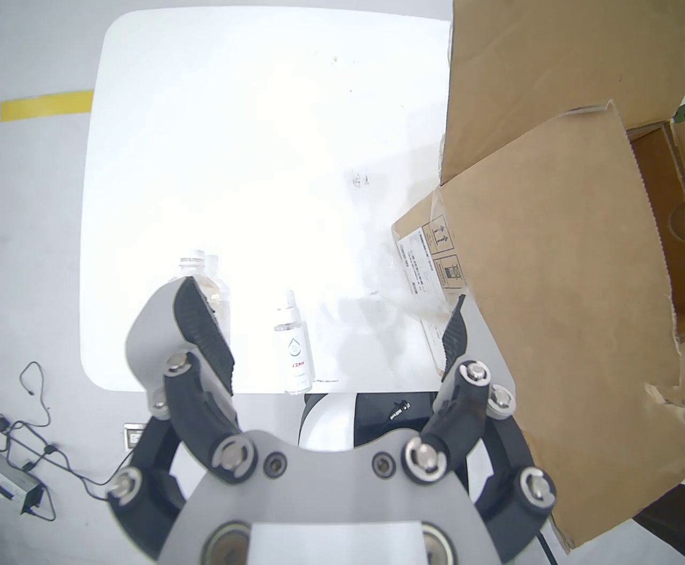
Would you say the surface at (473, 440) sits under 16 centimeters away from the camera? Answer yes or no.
yes
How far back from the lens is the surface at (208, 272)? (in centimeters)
Around 36.7 centimeters.
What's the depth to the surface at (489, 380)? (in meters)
About 0.080 meters.
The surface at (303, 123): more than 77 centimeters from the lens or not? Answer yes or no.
no
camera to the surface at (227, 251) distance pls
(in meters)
That's 0.368 meters.
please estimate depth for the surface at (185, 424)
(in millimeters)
Depth: 67 millimeters.
